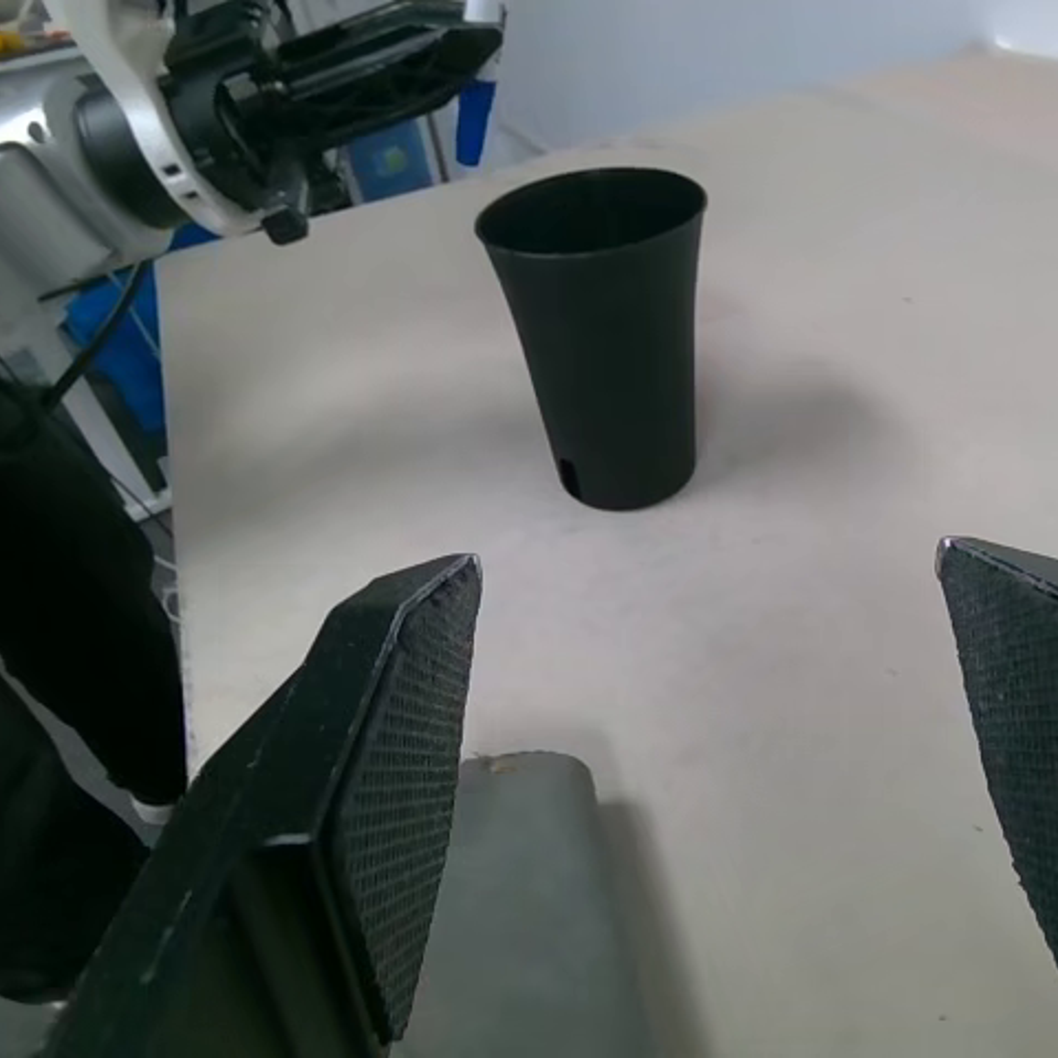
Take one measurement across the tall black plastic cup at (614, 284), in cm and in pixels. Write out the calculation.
True span ~ 12.4 cm
Edge pixels: (576, 173), (683, 484)
Span in pixels = sqrt((683 - 576)**2 + (484 - 173)**2) = 329 px
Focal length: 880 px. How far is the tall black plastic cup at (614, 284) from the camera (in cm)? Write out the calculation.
Distance from the camera = focal length * true span / span in pixels = 880 * 12.4 / 329 = 33.2 cm
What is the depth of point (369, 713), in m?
0.067
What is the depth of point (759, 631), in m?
0.293
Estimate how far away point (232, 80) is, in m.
0.283
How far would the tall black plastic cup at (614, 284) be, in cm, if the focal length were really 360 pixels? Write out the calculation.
Distance from the camera = focal length * true span / span in pixels = 360 * 12.4 / 329 = 13.6 cm
